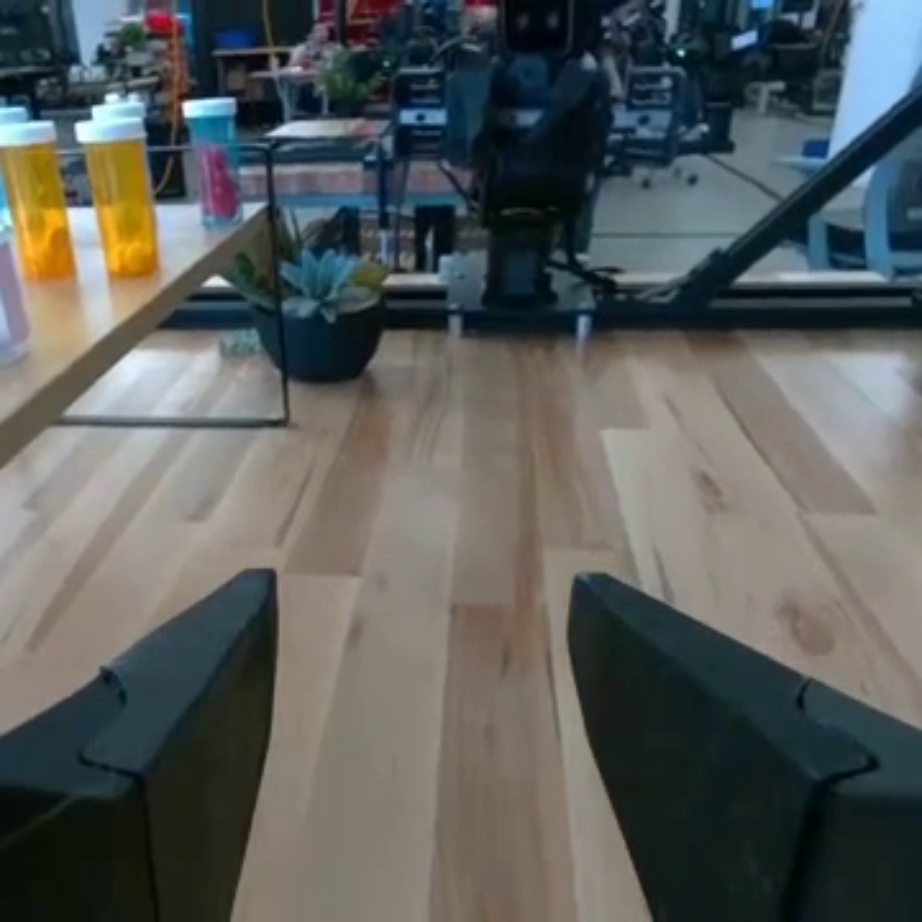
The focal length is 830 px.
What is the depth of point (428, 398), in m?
0.60
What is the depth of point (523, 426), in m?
0.55
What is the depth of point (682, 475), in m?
0.48
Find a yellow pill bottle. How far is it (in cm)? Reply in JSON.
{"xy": [111, 137], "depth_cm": 32.5}
